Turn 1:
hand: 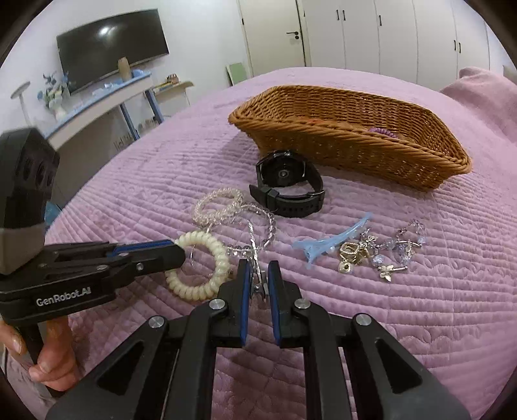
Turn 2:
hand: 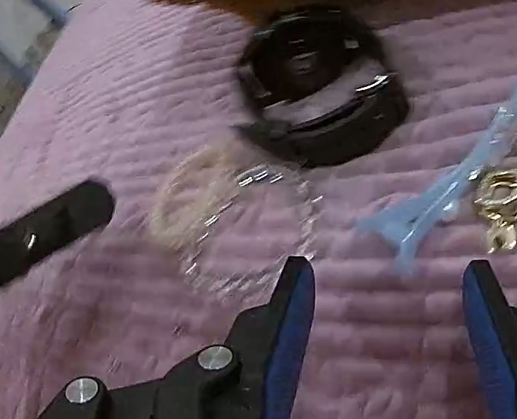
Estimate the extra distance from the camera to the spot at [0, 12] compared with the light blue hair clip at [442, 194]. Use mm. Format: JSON {"answer_mm": 1220}
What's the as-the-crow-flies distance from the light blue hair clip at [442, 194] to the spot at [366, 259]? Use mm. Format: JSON {"answer_mm": 31}
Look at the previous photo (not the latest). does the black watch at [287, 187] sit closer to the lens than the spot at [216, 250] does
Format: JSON {"answer": false}
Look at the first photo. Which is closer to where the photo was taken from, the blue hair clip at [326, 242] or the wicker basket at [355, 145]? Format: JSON {"answer": "blue hair clip"}
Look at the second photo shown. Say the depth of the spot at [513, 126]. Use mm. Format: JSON {"answer_mm": 130}
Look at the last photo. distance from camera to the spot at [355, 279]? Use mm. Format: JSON {"answer_mm": 142}
